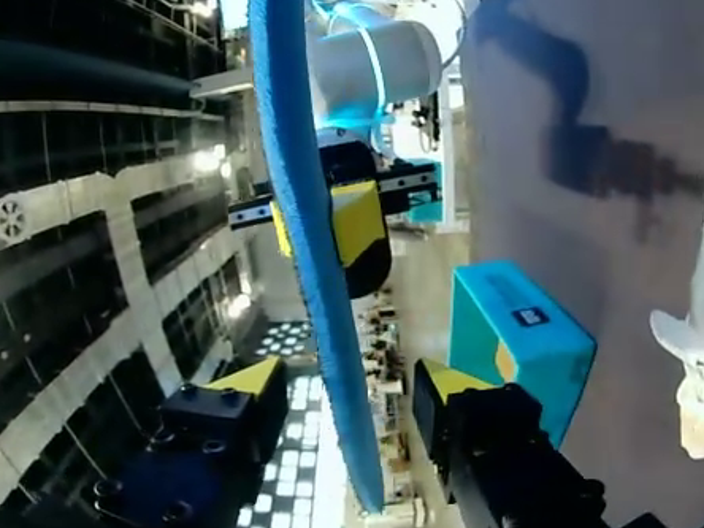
**Question:** Could you estimate how far the point at (251,346) is from the camera? Answer in metres. Tell me briefly.
**Answer:** Around 8.97 meters.

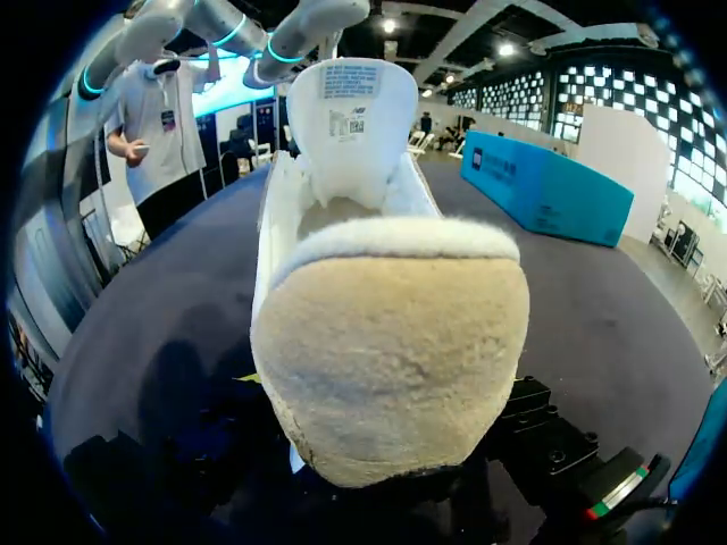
**Question:** Could you estimate how far the point at (452,187) is from the camera? Answer in metres. Tell me briefly.
**Answer:** Around 0.49 meters.

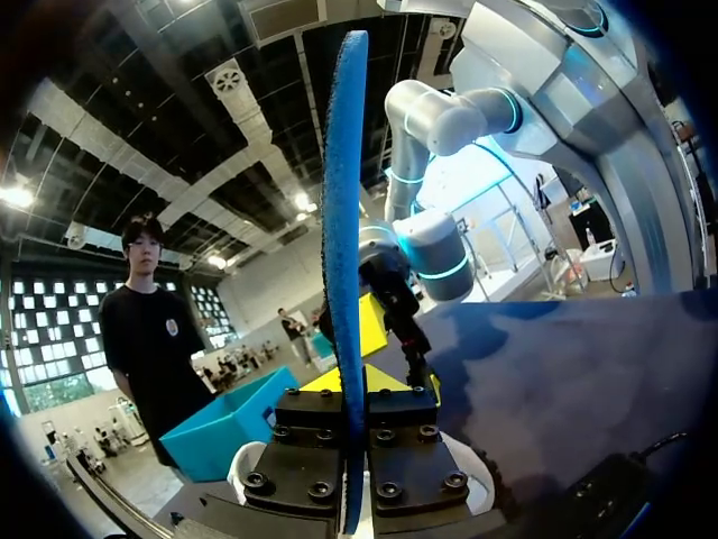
**Question:** Could you estimate how far the point at (536,182) is from the camera? Answer in metres. Tell me briefly.
**Answer:** Around 2.13 meters.

